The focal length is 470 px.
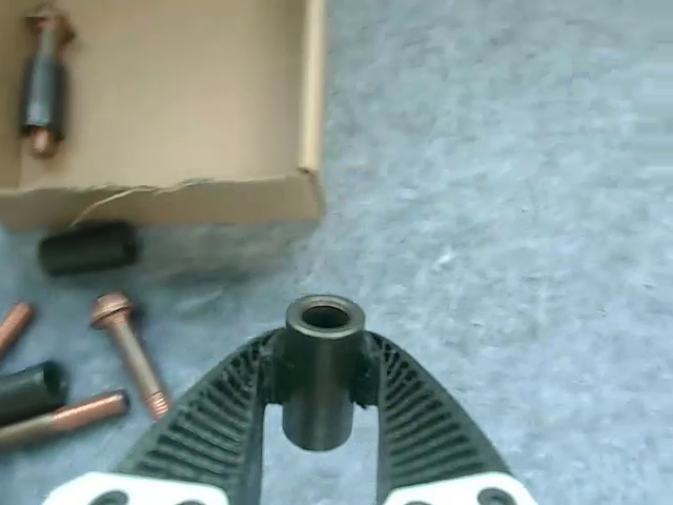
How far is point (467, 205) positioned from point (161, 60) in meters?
0.169

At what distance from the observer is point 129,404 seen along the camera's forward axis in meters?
0.200

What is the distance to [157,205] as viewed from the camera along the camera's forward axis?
19.0cm

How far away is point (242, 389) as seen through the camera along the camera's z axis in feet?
0.326

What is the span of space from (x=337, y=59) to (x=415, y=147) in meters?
0.062

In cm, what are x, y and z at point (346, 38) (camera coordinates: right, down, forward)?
(-0.1, -10.9, 24.1)

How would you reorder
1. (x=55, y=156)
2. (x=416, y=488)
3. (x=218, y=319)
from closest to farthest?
(x=416, y=488)
(x=218, y=319)
(x=55, y=156)

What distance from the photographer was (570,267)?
206 mm

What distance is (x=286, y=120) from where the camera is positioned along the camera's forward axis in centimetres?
22.9

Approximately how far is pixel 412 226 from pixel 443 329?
4.8 cm

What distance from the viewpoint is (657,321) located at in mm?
198

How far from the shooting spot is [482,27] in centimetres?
23.9

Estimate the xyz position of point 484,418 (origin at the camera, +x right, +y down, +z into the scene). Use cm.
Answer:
(5.5, 6.7, 19.2)

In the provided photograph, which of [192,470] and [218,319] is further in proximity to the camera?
[218,319]

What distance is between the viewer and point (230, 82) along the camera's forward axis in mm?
236

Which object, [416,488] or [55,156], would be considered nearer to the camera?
[416,488]

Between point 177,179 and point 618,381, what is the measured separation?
21.2cm
